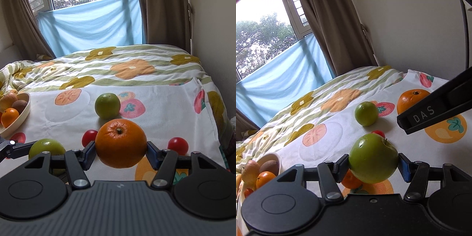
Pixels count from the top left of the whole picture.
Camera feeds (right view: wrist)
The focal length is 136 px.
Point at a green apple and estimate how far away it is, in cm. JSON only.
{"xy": [373, 158], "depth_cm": 12.0}
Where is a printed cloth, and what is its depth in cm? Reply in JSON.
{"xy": [412, 145], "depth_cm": 22.4}
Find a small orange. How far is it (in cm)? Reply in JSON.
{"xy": [350, 179], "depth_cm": 18.0}
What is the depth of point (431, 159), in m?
0.19
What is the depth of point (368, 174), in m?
0.12
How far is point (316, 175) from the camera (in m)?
0.09
